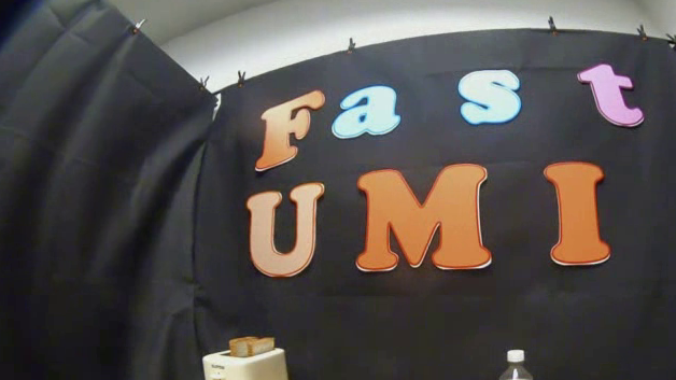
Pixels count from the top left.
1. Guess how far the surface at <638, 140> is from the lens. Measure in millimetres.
721 millimetres
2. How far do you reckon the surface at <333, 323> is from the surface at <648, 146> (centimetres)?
106 centimetres
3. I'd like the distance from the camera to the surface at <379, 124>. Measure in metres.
1.06 metres
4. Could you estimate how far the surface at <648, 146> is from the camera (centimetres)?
70 centimetres
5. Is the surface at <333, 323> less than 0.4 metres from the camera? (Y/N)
N
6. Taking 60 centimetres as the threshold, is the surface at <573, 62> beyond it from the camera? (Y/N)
Y
